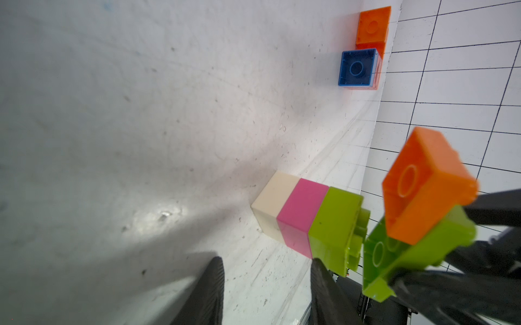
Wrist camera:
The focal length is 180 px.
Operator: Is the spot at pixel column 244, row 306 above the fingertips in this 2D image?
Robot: No
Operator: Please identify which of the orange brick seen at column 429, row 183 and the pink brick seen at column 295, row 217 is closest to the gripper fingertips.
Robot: The pink brick
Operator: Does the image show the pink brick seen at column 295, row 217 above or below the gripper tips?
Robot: Above
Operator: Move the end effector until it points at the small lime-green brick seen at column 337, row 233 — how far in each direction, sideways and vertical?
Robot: 3.4 cm to the right; 1.8 cm up
